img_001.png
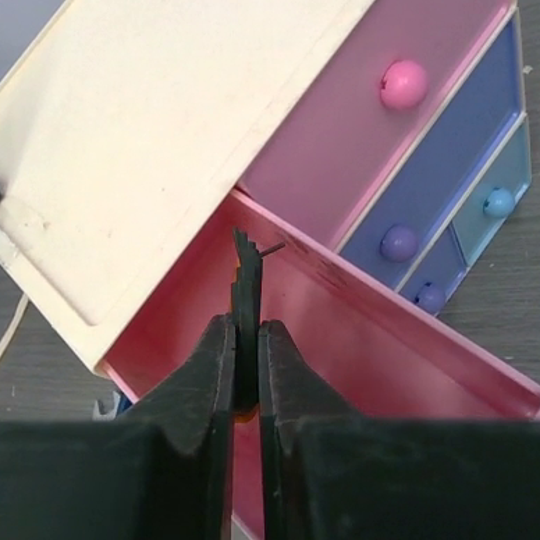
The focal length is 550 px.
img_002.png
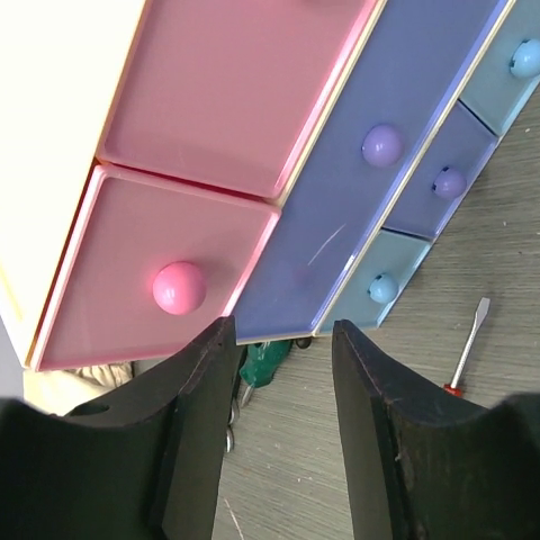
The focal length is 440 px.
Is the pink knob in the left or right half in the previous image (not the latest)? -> Right
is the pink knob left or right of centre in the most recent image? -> Left
